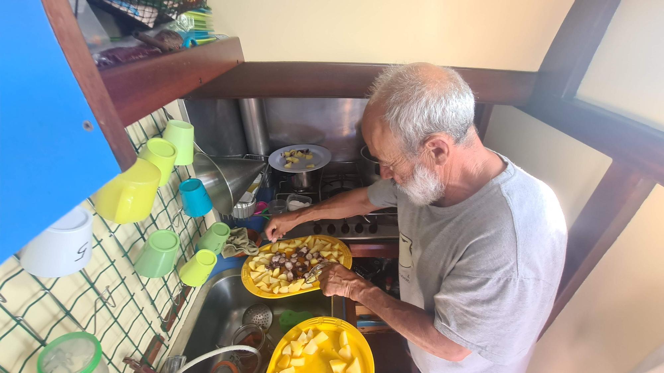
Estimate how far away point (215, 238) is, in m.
1.05
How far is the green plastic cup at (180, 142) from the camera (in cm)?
76.6
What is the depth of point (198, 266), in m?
0.92
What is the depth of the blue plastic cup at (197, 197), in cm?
91.8
